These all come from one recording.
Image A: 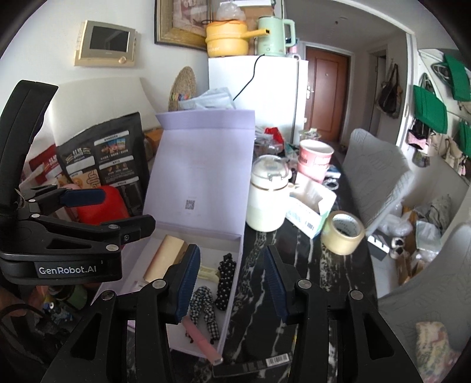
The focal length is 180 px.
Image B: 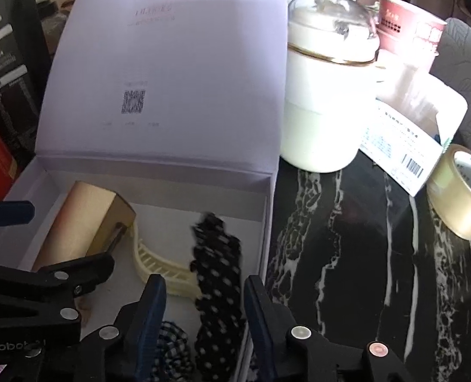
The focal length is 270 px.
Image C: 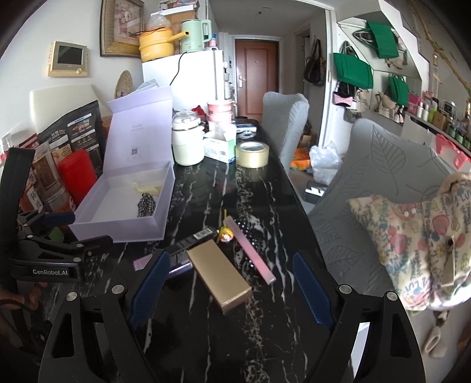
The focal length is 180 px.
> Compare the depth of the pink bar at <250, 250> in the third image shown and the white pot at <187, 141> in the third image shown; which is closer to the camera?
The pink bar.
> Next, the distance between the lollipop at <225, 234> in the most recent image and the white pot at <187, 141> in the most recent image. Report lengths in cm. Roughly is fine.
Around 32cm.
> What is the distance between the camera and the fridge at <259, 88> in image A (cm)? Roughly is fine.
Around 76cm.
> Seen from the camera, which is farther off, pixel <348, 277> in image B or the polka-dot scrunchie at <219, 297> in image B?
Pixel <348, 277> in image B.
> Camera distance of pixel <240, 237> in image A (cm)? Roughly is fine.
Around 33cm.
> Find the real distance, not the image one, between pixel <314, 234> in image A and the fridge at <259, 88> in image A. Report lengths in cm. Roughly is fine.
Around 73cm.
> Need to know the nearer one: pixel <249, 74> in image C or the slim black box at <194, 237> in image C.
The slim black box at <194, 237> in image C.
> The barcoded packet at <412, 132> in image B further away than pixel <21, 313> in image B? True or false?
True.
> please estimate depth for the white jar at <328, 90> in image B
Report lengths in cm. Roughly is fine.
Around 19cm.
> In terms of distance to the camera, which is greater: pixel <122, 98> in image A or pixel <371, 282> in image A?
Pixel <122, 98> in image A.
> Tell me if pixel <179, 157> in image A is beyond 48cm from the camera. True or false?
False.
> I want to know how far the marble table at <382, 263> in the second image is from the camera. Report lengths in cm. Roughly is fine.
Around 19cm.
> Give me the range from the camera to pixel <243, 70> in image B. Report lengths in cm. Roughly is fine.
Around 18cm.
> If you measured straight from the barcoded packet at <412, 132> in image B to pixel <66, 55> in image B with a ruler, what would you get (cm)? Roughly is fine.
Around 34cm.
